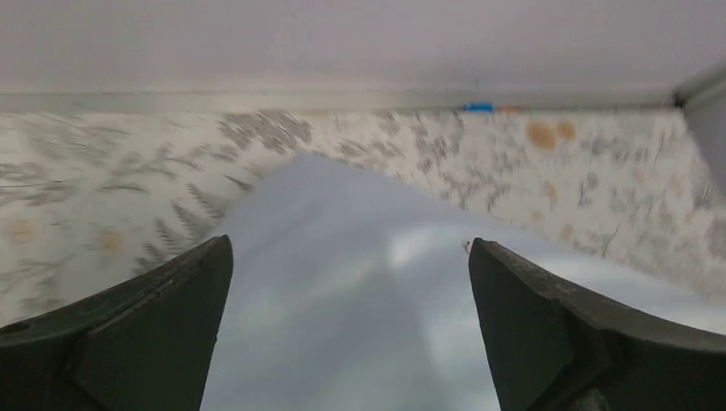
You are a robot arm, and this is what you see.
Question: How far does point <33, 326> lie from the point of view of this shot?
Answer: approx. 75 millimeters

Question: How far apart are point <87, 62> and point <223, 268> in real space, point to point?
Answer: approx. 269 millimeters

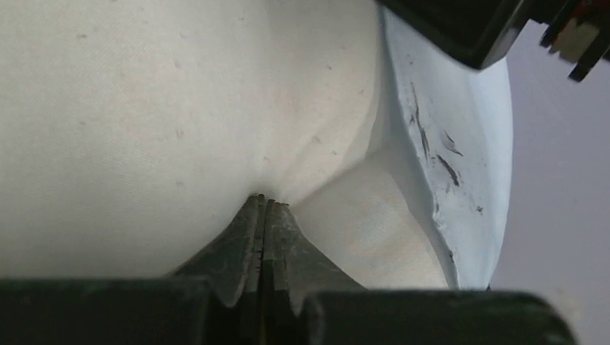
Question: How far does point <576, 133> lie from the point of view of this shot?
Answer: approx. 621 millimeters

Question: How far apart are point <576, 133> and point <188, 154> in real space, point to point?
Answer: approx. 653 millimeters

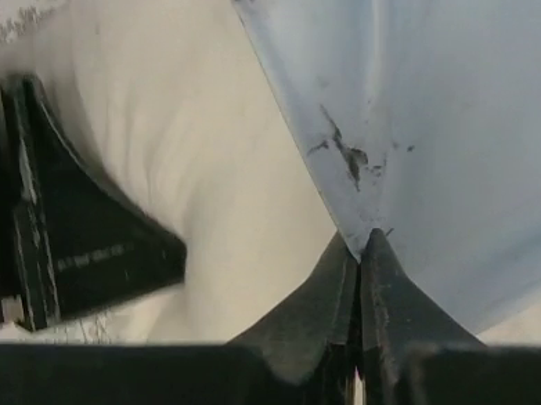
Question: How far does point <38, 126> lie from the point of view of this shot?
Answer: approx. 257 millimeters

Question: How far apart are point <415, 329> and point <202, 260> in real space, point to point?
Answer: approx. 225 millimeters

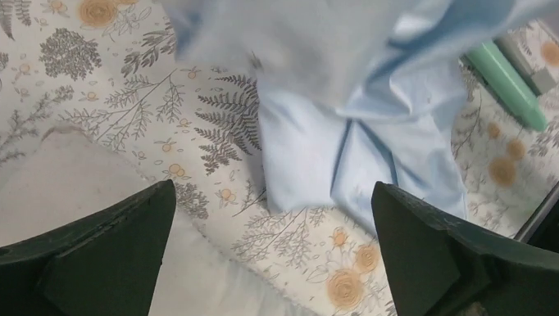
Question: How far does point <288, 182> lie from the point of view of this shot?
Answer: approx. 338 millimeters

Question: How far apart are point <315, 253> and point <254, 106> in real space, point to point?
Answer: approx. 177 millimeters

